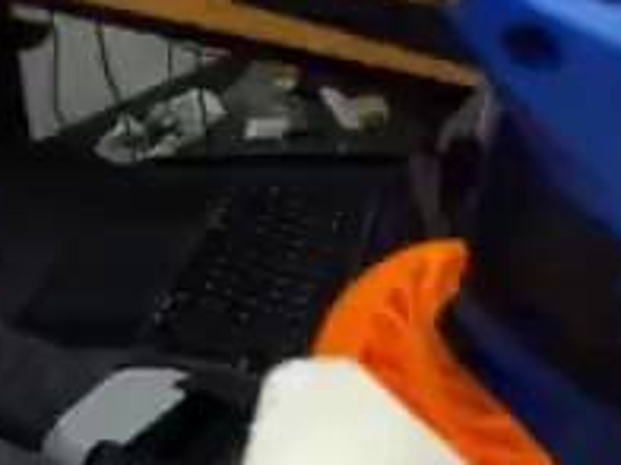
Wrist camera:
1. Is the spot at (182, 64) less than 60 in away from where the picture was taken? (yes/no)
no
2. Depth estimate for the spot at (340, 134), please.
It's 3007 mm away.
